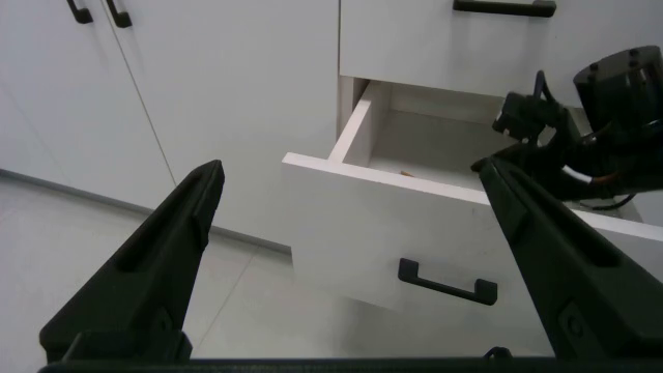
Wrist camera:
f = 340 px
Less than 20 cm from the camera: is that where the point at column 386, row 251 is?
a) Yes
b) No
b)
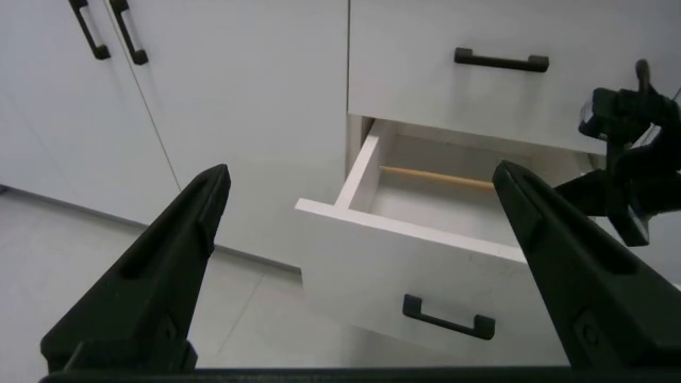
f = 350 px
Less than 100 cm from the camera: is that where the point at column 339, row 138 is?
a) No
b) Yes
b)
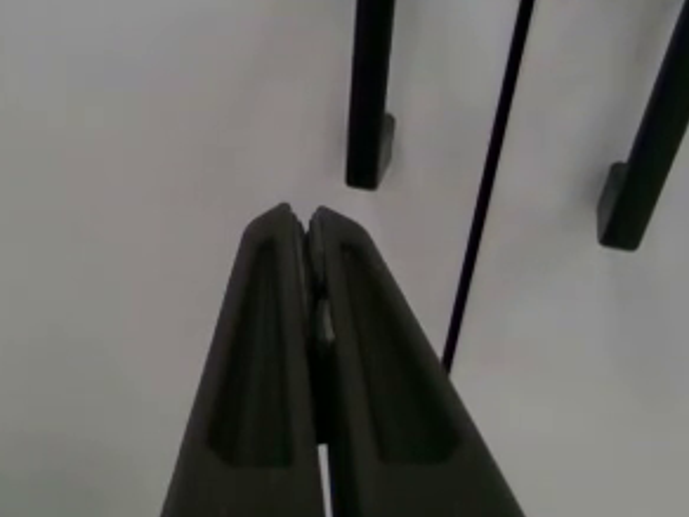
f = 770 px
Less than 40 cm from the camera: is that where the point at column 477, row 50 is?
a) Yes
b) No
a)
